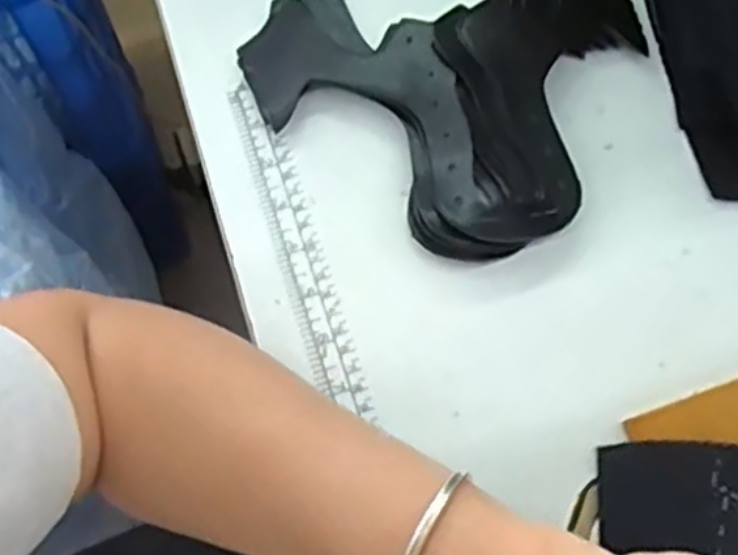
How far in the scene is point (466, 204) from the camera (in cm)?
42.9

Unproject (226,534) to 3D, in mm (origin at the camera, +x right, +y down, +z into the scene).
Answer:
(-54, 97, 330)

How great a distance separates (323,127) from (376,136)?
0.030 m

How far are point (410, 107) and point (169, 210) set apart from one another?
77.2cm

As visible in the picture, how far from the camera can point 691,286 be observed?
42.7 cm

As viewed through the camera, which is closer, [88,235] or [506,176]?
[506,176]

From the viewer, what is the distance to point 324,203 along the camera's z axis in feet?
1.470

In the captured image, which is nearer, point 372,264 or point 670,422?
point 670,422

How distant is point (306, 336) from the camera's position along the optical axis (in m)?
0.419

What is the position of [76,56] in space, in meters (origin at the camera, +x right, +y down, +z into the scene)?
(-0.300, -0.226, 0.890)

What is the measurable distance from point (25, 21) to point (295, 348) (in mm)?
543

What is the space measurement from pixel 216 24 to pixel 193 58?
23 mm

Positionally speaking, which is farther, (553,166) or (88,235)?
(88,235)

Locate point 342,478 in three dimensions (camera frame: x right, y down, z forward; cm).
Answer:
(-1.0, 7.6, 32.9)

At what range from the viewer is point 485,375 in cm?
40.8

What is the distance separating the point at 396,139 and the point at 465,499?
0.711ft

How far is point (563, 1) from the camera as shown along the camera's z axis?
1.552 feet

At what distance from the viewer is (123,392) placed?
0.338 m

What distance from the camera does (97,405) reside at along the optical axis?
1.101ft

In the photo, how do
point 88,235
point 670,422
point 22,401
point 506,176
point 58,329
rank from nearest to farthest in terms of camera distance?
1. point 22,401
2. point 58,329
3. point 670,422
4. point 506,176
5. point 88,235

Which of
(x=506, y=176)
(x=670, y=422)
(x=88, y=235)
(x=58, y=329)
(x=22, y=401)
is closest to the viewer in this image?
(x=22, y=401)

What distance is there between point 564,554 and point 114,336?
19.1 cm

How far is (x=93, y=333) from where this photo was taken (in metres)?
0.345
